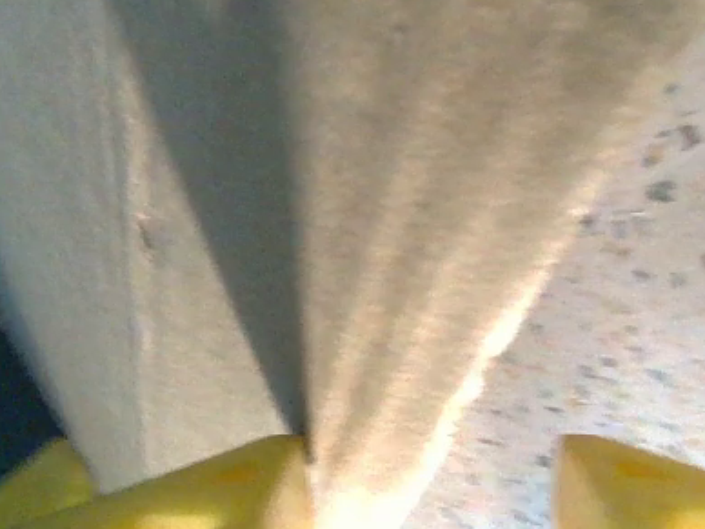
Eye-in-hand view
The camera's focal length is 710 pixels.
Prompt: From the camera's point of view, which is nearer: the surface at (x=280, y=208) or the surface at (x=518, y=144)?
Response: The surface at (x=518, y=144).

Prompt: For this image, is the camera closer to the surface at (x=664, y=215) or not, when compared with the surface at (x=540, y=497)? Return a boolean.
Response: True

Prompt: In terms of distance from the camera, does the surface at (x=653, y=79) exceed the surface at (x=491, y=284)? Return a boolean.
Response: False

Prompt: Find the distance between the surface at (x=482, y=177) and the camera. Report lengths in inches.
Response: 4.6 inches.

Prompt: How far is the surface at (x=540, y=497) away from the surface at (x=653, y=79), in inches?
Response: 3.8 inches.

